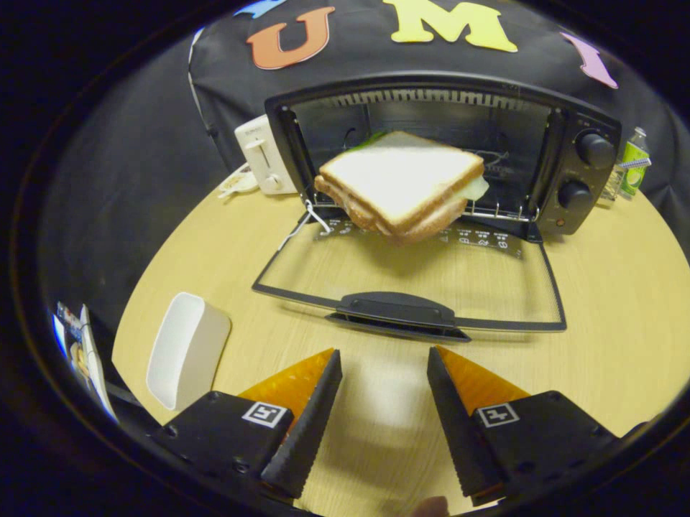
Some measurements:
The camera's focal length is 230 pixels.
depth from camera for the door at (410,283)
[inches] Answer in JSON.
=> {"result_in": 8.5}
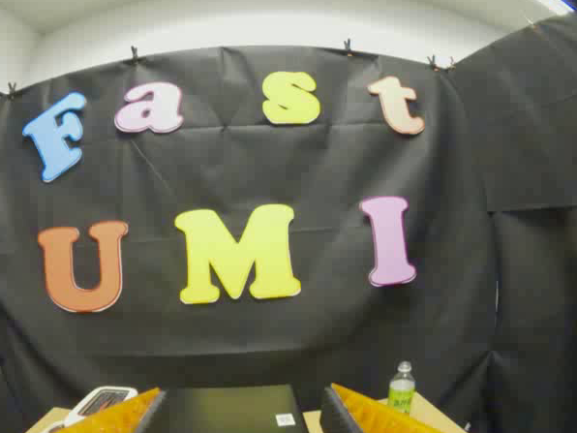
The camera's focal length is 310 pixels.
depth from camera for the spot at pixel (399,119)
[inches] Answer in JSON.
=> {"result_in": 40.6}
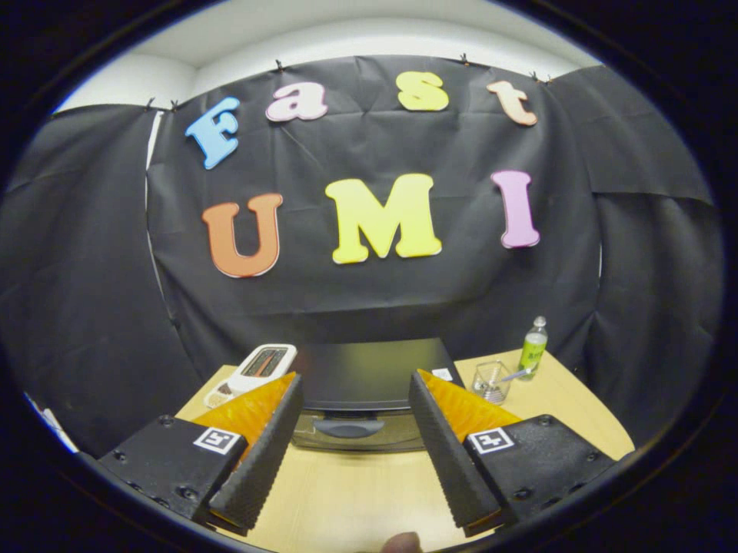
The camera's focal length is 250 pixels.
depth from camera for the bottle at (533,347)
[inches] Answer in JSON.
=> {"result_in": 19.5}
